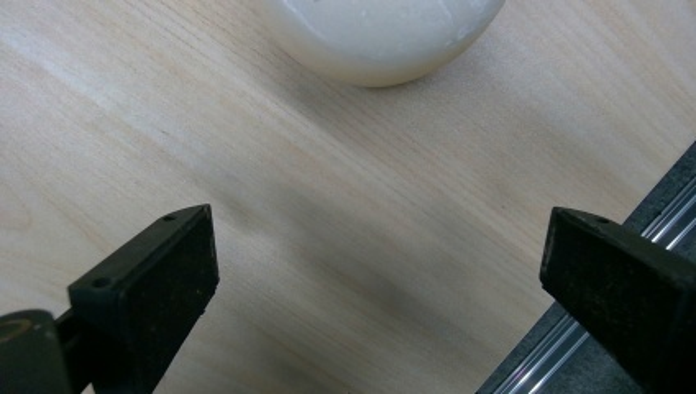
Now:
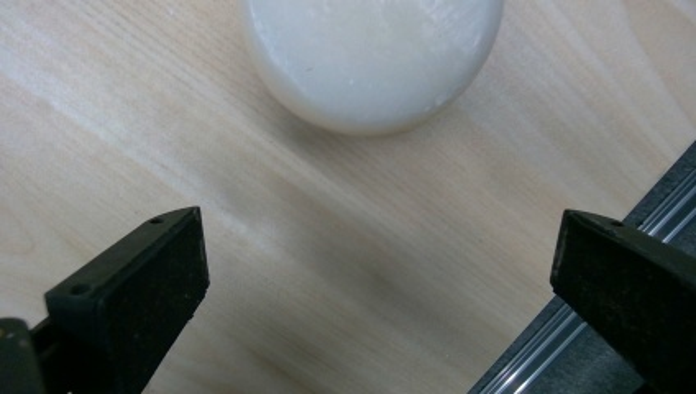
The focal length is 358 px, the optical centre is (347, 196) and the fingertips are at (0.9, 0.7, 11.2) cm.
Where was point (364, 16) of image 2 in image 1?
out of view
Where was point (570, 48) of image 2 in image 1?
out of view
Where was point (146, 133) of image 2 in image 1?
[146, 97]
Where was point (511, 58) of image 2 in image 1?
[531, 5]
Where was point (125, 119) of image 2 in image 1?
[123, 81]
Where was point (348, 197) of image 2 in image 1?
[363, 163]
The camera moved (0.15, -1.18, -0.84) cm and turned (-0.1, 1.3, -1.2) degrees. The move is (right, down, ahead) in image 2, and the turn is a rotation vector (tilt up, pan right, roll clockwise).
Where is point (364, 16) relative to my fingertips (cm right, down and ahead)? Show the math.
Same point in image 1: out of view, so can't triangulate
Depth ≈ 7.7 cm
Right of the camera = (x - centre x) * depth / focal length = (364 - 347) * 7.7 / 358 = 0.4 cm
Down from the camera = (y - centre y) * depth / focal length = (16 - 196) * 7.7 / 358 = -3.9 cm
From the fingertips = (right, down, depth) - fingertips = (0.4, -3.9, 7.7) - (0.9, 0.7, 11.2) = (-0.5, -4.6, -3.5) cm
Would closing now pinch that exact spot? no
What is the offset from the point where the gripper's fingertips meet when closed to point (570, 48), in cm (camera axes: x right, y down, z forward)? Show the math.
Same point in image 1: out of view, so can't triangulate
Depth ≈ 12.0 cm
Right of the camera = (x - centre x) * depth / focal length = (570 - 347) * 12.0 / 358 = 7.5 cm
Down from the camera = (y - centre y) * depth / focal length = (48 - 196) * 12.0 / 358 = -5.0 cm
From the fingertips = (right, down, depth) - fingertips = (7.5, -5.0, 12.0) - (0.9, 0.7, 11.2) = (6.6, -5.7, 0.8) cm
Would closing now pinch that exact spot? no
